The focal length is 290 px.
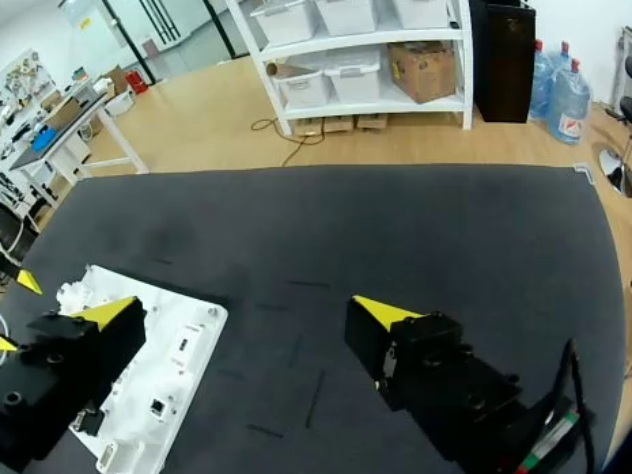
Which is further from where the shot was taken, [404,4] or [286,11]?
[286,11]

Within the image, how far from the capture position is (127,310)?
8.7 centimetres

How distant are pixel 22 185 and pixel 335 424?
3.458 m

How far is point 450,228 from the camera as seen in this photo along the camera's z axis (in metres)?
0.300

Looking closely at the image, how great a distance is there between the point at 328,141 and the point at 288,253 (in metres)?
1.323

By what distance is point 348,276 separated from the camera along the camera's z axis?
301 mm

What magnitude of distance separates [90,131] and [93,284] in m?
3.535

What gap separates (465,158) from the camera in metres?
1.230

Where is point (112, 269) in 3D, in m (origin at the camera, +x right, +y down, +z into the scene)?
(-0.326, 0.063, 0.382)

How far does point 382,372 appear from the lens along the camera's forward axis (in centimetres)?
8.2

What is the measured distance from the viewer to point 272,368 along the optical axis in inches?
10.21

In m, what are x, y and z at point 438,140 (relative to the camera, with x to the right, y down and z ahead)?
(0.651, -0.468, 1.335)

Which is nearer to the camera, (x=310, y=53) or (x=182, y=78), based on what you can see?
(x=310, y=53)

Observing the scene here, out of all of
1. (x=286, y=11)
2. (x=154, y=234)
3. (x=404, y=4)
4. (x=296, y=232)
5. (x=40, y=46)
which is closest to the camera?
(x=296, y=232)

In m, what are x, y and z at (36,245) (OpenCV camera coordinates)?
(-0.731, 0.051, 0.495)

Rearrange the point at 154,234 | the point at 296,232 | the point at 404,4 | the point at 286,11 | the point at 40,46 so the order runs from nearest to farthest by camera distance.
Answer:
the point at 296,232
the point at 154,234
the point at 404,4
the point at 286,11
the point at 40,46

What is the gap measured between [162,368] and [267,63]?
1.508m

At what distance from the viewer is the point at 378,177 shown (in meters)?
0.369

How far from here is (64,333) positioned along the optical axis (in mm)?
55

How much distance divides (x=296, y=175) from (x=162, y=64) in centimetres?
378.6

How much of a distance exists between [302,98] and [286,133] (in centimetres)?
26.6

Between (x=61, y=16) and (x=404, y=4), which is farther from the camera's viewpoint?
(x=61, y=16)

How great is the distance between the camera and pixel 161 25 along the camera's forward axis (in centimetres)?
234.9
